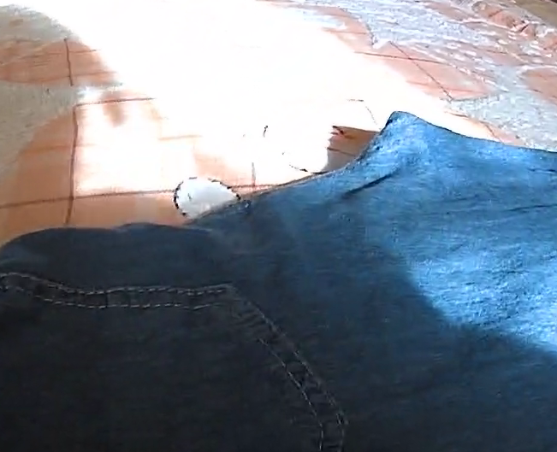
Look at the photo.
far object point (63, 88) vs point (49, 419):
Point (63, 88).
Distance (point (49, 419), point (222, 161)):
140 millimetres.
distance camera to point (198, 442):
111 millimetres.
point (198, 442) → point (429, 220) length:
123 millimetres.
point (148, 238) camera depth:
156 millimetres.
